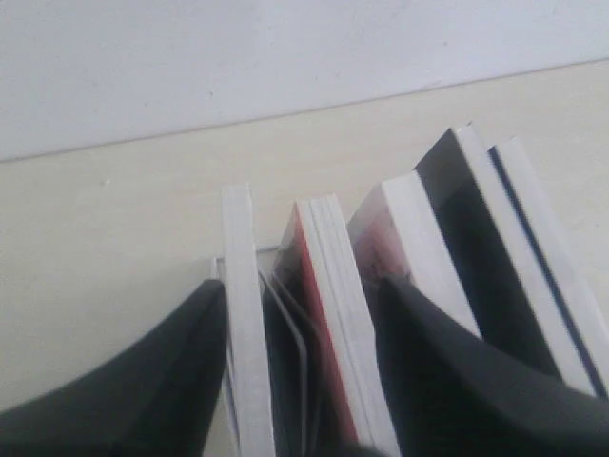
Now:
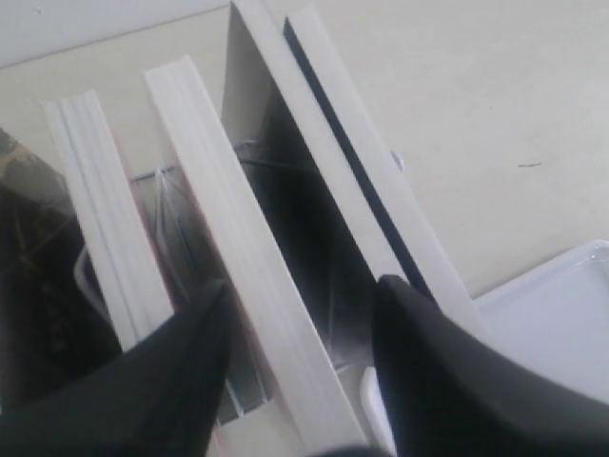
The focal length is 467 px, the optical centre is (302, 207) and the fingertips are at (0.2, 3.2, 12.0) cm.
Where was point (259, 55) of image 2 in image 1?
[467, 170]
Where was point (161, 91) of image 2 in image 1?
[393, 197]
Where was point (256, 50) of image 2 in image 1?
[465, 166]
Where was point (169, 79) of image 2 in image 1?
[400, 187]
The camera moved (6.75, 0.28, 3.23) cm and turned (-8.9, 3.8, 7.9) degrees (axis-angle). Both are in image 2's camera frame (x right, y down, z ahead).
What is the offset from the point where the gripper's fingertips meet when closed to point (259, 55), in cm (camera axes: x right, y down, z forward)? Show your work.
In image 1: (467, 170)
Lens distortion: small
Without the rotation = (467, 170) rotated by (8.9, -3.8, -7.9) degrees = (425, 77)
Disparity in x = 425 - 259 = 166 px
Pixels from centre = 425 - 302 = 123 px
Depth = (focal length × move right - pixels from centre × move ahead) / disparity = (467 × 6.75 - 123 × 3.23) / 166 = (3152.25 - 397.29) / 166 = 2754.96 / 166 = 16.6 cm
Right of the camera = (x - centre x) × depth / focal length = (259 - 302) × 16.6 / 467 = -1.5 cm
Down from the camera = (y - centre y) × depth / focal length = (55 - 207) × 16.6 / 467 = -5.4 cm
Offset = (right, down, depth) - fingertips = (-1.5, -5.4, 16.6) - (0.2, 3.2, 12.0) = (-1.7, -8.6, 4.6) cm
If I closed now, would that point be between the fingertips? no
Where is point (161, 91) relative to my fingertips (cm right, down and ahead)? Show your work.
In image 1: (393, 197)
Lens distortion: small
Without the rotation = (393, 197) rotated by (8.9, -3.8, -7.9) degrees = (355, 114)
Disparity in x = 355 - 161 = 194 px
Pixels from centre = 355 - 302 = 53 px
Depth = (focal length × move right - pixels from centre × move ahead) / disparity = (467 × 6.75 - 53 × 3.23) / 194 = (3152.25 - 171.19) / 194 = 2981.06 / 194 = 15.4 cm
Right of the camera = (x - centre x) × depth / focal length = (161 - 302) × 15.4 / 467 = -4.6 cm
Down from the camera = (y - centre y) × depth / focal length = (91 - 207) × 15.4 / 467 = -3.8 cm
Offset = (right, down, depth) - fingertips = (-4.6, -3.8, 15.4) - (0.2, 3.2, 12.0) = (-4.8, -7.0, 3.4) cm
If I closed now, would that point be between the fingertips? no
